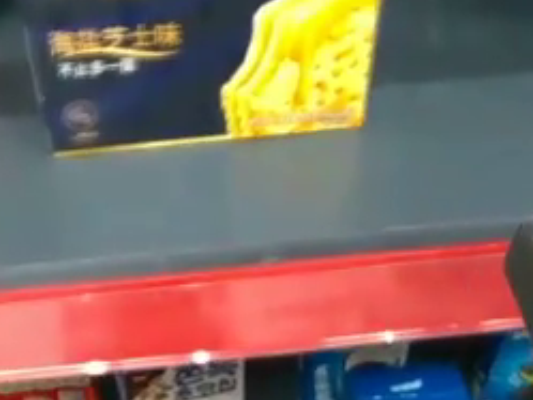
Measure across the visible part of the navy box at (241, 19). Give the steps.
True size ~ 15.6 cm
Endpoints: (26, 37), (378, 8)
Size in pixels = sqrt((378 - 26)**2 + (37 - 8)**2) = 353 px
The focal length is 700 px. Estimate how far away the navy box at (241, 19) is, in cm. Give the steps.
Distance = focal length * true size / size in pixels = 700 * 15.6 / 353 = 30.9 cm
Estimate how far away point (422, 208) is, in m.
0.302
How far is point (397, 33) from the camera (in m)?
0.424
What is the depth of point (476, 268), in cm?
29.7
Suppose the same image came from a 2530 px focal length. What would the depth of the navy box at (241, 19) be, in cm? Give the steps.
Distance = focal length * true size / size in pixels = 2530 * 15.6 / 353 = 111.8 cm
